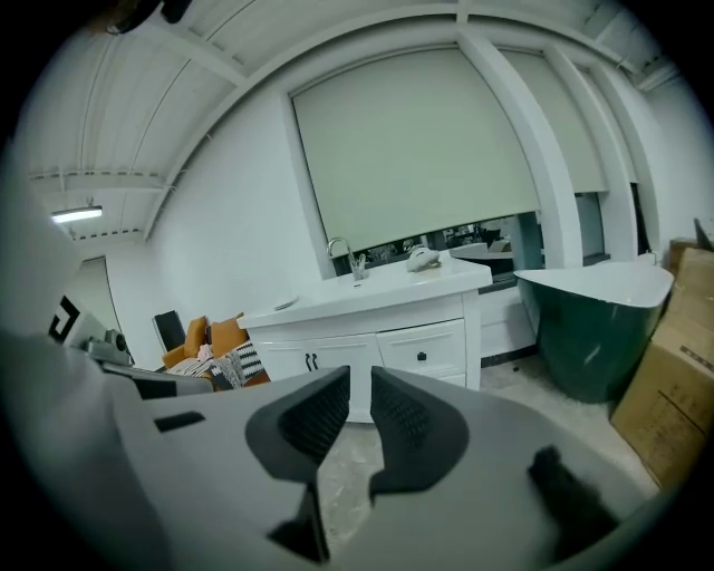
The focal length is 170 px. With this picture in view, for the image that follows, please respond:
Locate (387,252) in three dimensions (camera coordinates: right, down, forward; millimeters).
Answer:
(201, -235, 1174)

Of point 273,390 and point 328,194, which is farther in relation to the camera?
point 328,194

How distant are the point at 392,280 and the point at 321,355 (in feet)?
1.482

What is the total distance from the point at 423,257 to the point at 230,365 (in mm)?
1284

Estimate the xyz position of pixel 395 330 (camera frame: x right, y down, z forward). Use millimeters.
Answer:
(121, 152, 549)

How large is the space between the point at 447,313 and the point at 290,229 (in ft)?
3.519

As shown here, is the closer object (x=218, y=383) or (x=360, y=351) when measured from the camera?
(x=360, y=351)

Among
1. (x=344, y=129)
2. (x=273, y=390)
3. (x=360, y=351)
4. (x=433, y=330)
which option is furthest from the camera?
(x=344, y=129)

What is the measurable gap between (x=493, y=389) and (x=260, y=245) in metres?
1.874

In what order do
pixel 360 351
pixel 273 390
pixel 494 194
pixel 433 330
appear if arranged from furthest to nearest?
pixel 494 194 → pixel 360 351 → pixel 433 330 → pixel 273 390

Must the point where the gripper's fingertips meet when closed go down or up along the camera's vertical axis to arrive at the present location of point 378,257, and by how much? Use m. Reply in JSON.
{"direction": "up", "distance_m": 0.261}

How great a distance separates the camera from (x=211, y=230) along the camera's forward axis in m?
1.343

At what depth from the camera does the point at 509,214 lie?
852mm

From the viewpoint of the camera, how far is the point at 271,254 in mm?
1172

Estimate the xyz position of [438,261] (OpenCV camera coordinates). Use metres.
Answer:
(0.390, -0.118, 0.775)

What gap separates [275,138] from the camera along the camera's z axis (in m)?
0.969

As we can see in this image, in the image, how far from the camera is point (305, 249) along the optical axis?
108.8 cm

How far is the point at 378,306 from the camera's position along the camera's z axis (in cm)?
49.6

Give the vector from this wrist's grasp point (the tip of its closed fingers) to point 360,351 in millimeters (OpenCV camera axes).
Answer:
(13, 192, 492)

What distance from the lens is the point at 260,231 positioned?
3.804 feet

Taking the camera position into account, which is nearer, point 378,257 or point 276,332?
point 276,332

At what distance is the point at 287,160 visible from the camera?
0.984 m

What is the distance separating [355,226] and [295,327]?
817 millimetres

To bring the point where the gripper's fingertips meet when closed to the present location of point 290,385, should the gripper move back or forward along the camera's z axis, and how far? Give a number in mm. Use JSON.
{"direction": "back", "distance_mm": 31}

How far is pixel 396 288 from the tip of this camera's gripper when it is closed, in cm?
38.5

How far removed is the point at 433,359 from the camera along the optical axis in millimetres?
529

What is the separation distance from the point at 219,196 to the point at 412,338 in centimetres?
196.2
